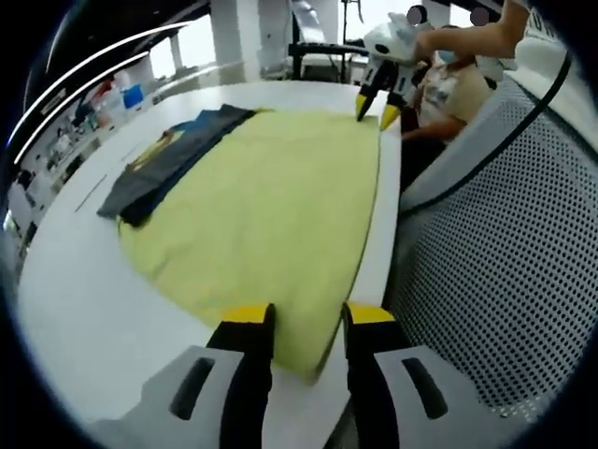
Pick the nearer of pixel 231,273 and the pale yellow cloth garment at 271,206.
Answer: I'd say pixel 231,273.
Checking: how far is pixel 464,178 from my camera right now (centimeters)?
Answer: Approximately 11.0 cm.
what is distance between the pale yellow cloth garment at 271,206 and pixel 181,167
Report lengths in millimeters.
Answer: Around 161 mm, point to point.
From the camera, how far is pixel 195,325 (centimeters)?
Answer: It's 11.1 cm away.
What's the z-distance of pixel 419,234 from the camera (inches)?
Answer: The depth is 5.8 in.
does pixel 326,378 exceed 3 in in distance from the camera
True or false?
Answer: True
